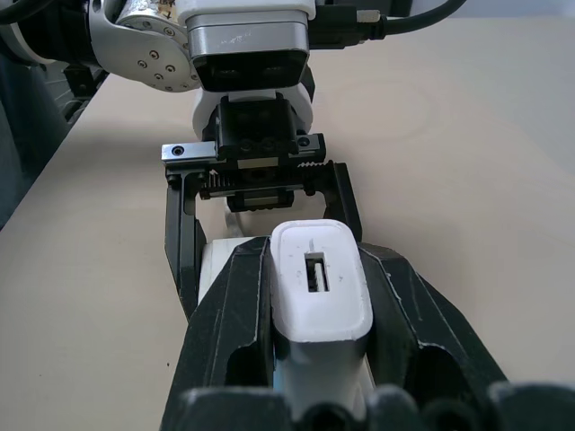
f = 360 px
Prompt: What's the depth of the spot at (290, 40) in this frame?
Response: Looks like 0.112 meters.

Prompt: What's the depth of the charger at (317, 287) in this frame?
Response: Looks like 0.082 meters.

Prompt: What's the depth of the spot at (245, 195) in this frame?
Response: Looks like 0.181 meters.

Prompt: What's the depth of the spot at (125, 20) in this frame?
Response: Looks like 0.198 meters.

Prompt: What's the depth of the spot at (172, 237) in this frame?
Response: Looks like 0.146 meters.

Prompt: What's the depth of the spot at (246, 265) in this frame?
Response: Looks like 0.078 meters.

